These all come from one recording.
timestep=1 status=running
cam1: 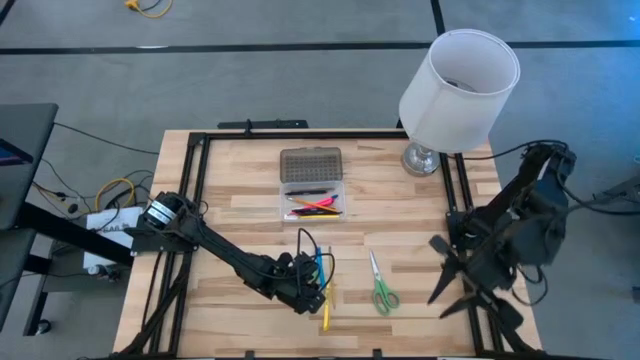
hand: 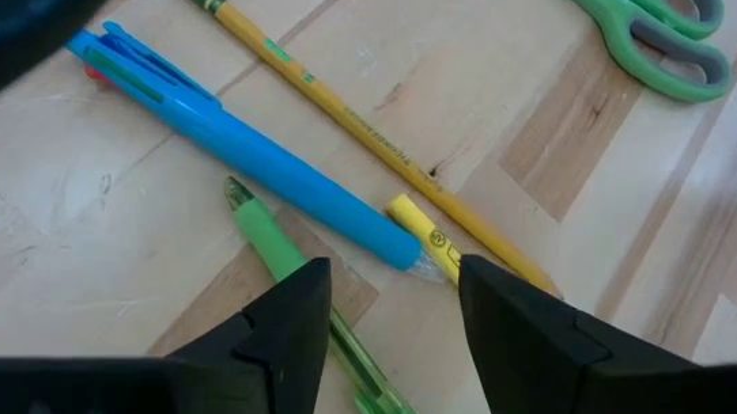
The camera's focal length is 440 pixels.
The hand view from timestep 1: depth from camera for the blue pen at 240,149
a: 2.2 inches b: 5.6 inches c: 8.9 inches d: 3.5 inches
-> b
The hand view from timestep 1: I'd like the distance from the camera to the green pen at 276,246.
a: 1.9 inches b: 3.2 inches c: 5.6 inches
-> c
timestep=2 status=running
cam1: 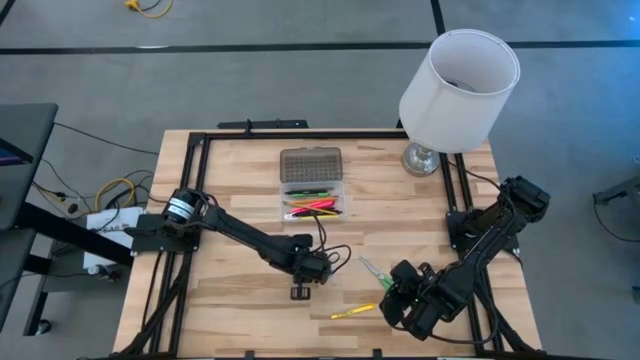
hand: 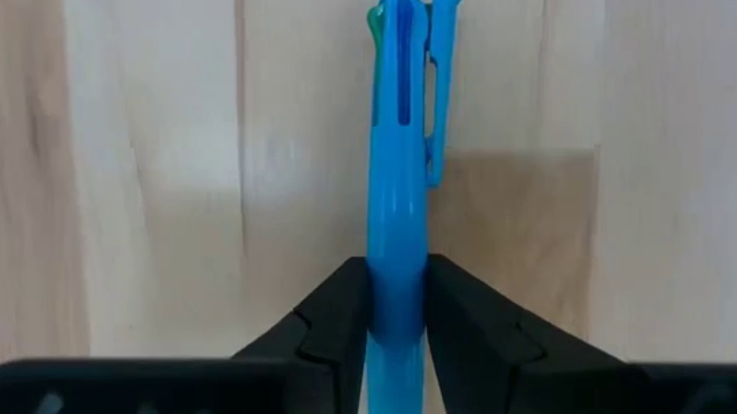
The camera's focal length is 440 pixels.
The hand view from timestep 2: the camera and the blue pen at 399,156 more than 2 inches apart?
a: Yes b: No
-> a
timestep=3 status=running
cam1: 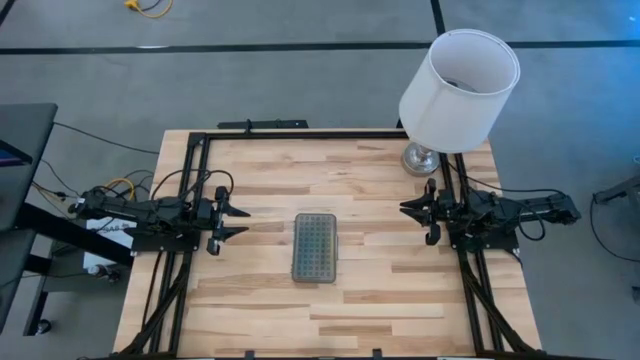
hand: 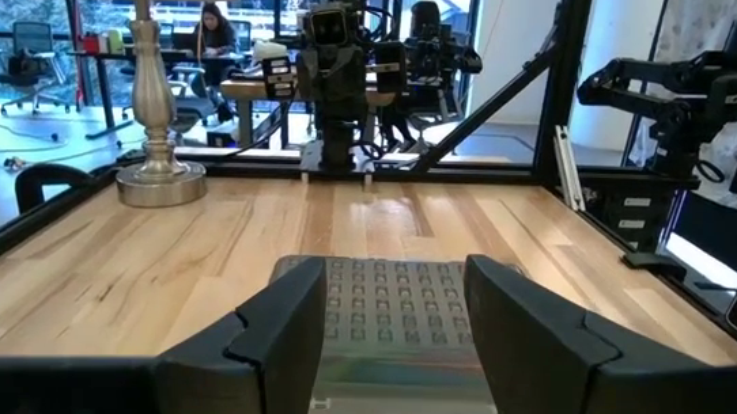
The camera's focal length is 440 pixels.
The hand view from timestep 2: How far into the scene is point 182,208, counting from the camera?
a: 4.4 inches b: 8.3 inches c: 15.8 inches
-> a
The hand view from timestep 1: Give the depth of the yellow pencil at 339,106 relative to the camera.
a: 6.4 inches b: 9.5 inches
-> a
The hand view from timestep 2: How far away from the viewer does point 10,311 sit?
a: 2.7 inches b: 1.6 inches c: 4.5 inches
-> c
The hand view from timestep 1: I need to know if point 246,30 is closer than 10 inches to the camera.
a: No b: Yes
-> b
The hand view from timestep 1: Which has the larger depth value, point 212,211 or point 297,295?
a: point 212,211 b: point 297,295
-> a
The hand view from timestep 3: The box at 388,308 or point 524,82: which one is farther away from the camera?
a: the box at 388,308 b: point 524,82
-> b
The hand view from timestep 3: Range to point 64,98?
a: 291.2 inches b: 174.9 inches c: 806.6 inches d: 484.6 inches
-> b
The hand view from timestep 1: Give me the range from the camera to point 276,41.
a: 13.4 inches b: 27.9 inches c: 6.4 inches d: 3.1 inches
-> c
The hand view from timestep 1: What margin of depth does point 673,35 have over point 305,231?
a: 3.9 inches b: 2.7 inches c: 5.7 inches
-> b
